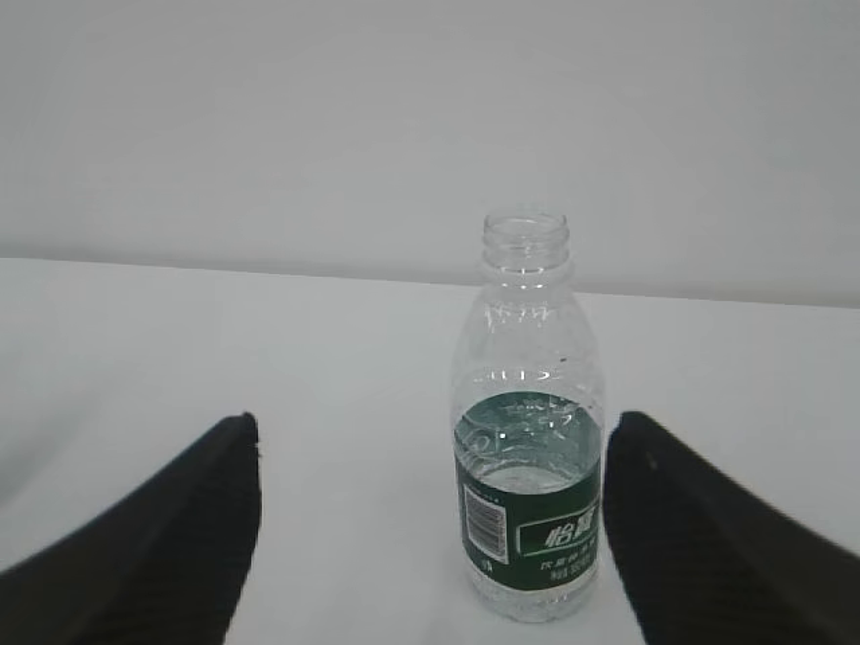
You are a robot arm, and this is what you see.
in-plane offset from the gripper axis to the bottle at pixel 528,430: right 4 centimeters; down 7 centimeters
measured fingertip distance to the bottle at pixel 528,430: 13 centimeters
